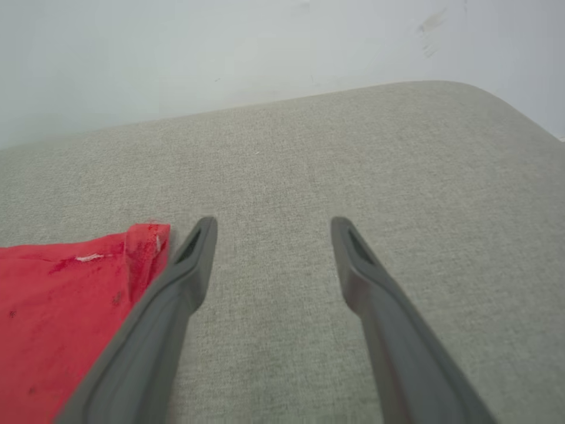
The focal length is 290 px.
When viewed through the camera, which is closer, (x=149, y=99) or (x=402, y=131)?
(x=402, y=131)

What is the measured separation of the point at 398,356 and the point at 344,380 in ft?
0.31

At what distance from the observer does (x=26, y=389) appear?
138 millimetres

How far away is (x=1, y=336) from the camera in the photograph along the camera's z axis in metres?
0.16

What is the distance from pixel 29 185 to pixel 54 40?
0.940ft

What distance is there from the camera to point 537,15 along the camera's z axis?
18.69 inches

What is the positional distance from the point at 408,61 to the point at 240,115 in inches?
13.82

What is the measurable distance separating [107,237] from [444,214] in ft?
0.78

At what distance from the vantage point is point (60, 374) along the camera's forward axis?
143mm

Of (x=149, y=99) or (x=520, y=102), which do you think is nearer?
(x=149, y=99)

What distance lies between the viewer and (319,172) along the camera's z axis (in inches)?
9.72

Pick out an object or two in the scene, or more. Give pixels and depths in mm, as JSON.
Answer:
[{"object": "white wall", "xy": [189, 53], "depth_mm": 453}]

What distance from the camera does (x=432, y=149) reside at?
0.26 meters

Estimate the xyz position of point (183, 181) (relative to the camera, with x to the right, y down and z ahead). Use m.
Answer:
(-0.088, -0.027, 0.252)

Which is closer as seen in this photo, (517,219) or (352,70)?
(517,219)

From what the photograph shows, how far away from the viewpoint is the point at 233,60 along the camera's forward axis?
1.543 ft

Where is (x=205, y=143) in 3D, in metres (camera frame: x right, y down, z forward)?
(-0.081, -0.072, 0.299)

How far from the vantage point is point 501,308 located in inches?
6.38
